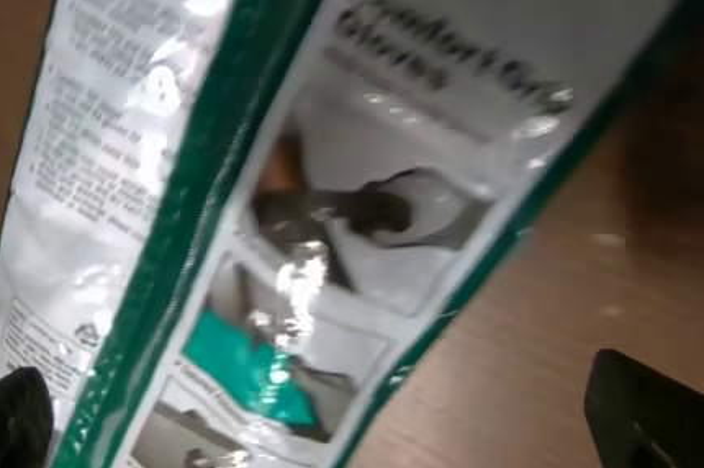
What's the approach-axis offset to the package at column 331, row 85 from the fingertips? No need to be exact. I'd say 0.05 m.
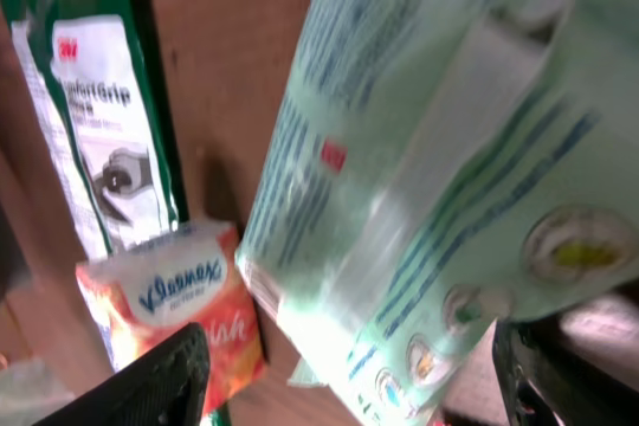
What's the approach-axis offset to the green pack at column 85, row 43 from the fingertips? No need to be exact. I'd say 0.10 m.
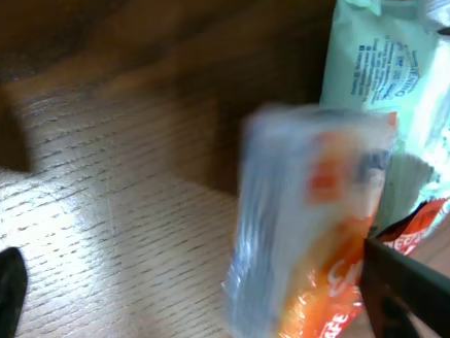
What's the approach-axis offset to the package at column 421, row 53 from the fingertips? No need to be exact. I'd say 0.05 m.
